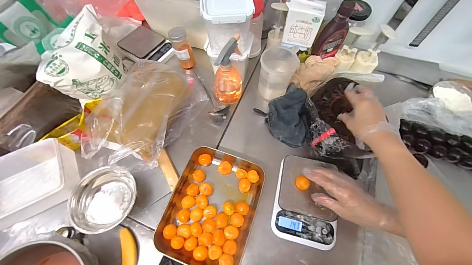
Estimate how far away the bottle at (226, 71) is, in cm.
54.9
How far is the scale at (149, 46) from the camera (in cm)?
69.2
